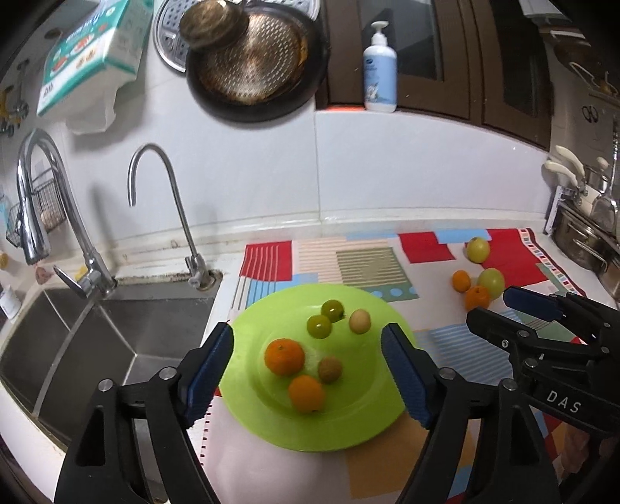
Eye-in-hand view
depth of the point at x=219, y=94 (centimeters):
27.4
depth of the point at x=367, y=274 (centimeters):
37.3
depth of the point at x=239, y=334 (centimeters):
26.8
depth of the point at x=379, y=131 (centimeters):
35.5
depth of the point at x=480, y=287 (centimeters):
27.1
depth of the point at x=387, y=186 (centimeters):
41.6
